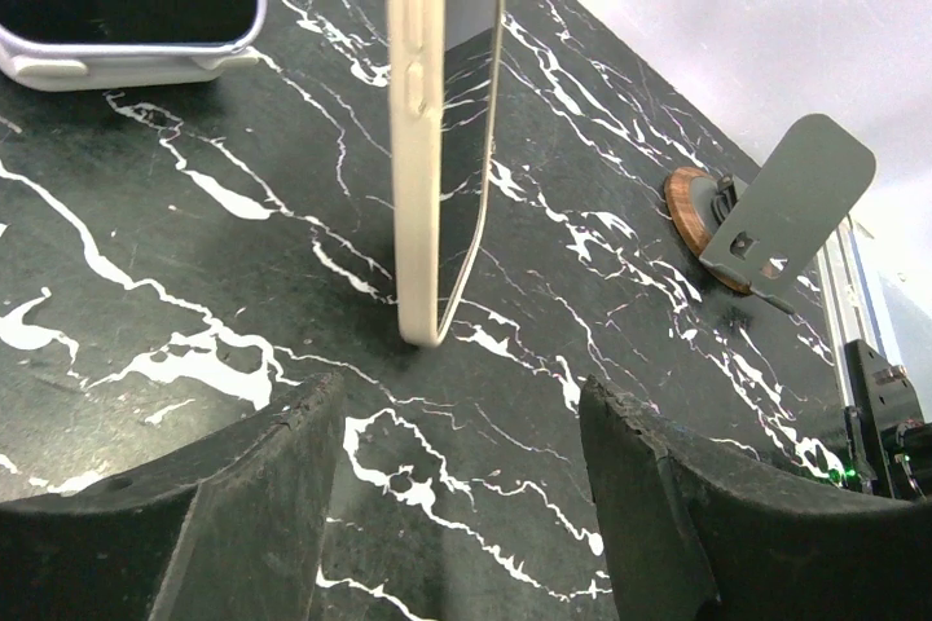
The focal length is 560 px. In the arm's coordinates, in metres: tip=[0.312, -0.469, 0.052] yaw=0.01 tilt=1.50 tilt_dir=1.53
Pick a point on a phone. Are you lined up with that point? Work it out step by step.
Phone: pixel (62, 44)
Spot straight below the gripper: (402, 426)
Gap right in the picture: about -0.116 m
Gap up in the picture: about 0.067 m
Picture right, in the arm's axes = (cos(yaw), sin(yaw)) = (cos(0.01), sin(0.01)) = (1.000, 0.010)
Picture up, in the arm's axes = (-sin(yaw), cos(yaw)) = (-0.010, 1.000)
Move = gap right * picture right + gap up * picture up = -0.116 * (1.000, 0.010) + 0.067 * (-0.010, 1.000) = (-0.117, 0.066) m
New position = tip + move = (0.312, -0.469) + (-0.117, 0.066) = (0.195, -0.403) m
Length of the move = sqrt((-0.117)^2 + 0.066^2) = 0.134 m
Lined up (within 0.02 m)? 0.134 >= 0.02, so no
